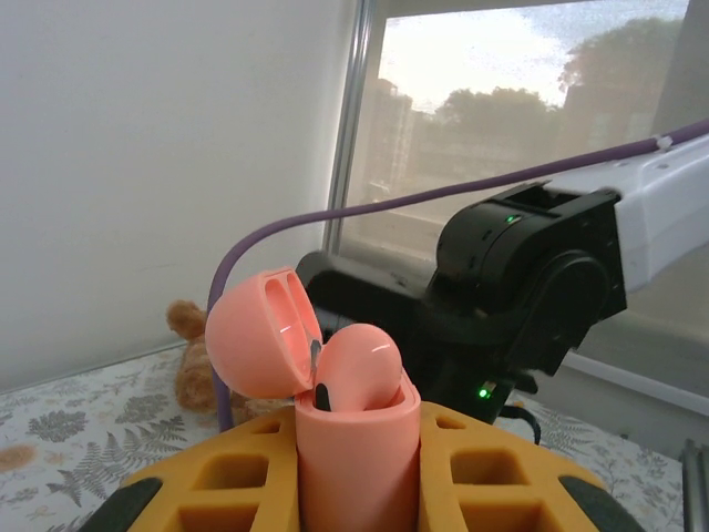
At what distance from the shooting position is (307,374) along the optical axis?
0.246 feet

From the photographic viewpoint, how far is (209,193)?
2.540 feet

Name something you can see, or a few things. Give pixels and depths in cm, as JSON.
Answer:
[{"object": "upright pink charging case", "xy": [357, 460], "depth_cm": 6.3}]

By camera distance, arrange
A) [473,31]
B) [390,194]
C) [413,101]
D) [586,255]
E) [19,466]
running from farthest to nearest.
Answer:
1. [390,194]
2. [413,101]
3. [473,31]
4. [19,466]
5. [586,255]

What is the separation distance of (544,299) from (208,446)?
0.496ft

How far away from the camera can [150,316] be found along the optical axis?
744mm

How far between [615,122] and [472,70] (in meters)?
0.274

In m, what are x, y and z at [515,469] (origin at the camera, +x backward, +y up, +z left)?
(-0.066, -0.031, -0.025)

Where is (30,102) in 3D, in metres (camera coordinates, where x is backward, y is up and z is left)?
(-0.539, 0.204, 0.398)

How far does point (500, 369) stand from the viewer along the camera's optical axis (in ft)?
0.651

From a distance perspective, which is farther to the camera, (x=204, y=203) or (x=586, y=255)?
(x=204, y=203)

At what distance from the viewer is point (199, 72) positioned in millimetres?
701

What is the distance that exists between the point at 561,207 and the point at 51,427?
57.3 centimetres

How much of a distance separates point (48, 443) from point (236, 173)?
0.512m

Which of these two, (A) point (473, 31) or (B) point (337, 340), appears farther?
(A) point (473, 31)

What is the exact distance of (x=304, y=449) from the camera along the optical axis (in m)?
0.070

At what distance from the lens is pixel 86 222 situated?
626 mm

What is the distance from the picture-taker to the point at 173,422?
538mm
